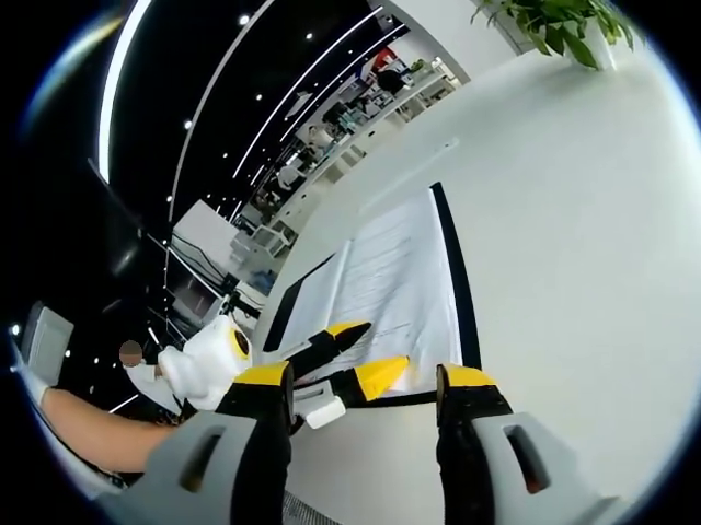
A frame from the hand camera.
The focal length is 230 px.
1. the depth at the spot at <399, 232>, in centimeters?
~33.4 centimeters
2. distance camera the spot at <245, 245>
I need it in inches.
~139.8 inches
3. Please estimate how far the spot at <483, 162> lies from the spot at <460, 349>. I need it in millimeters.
~278 millimeters
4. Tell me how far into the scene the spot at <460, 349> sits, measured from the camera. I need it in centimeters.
~15.9 centimeters
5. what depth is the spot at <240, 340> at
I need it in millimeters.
~163 millimeters
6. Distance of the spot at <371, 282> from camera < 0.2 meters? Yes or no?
No
